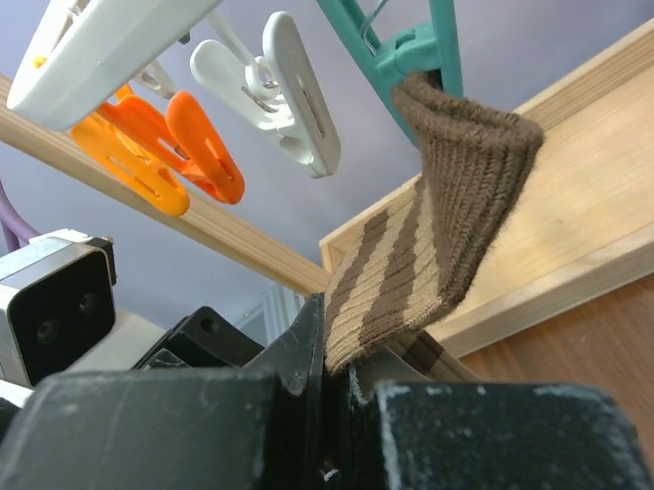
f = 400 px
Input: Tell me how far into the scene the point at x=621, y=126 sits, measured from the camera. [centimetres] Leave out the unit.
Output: 44.2
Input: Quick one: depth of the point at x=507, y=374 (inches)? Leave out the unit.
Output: 1.3
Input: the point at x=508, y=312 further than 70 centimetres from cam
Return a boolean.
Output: false
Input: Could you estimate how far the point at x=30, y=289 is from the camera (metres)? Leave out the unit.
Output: 0.134
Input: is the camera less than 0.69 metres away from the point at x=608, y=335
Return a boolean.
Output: true
